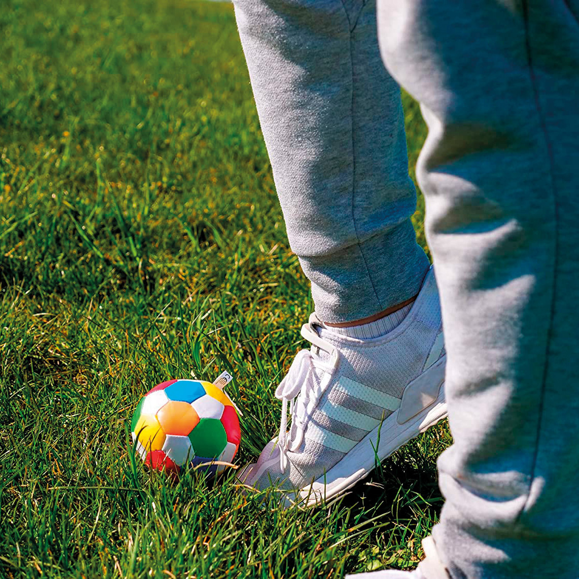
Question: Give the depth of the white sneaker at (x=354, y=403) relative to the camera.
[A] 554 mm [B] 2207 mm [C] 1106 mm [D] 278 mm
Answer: [C] 1106 mm

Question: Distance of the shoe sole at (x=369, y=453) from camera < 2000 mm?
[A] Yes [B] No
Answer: [A] Yes

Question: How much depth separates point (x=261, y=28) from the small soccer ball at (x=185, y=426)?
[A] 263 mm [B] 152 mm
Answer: [B] 152 mm

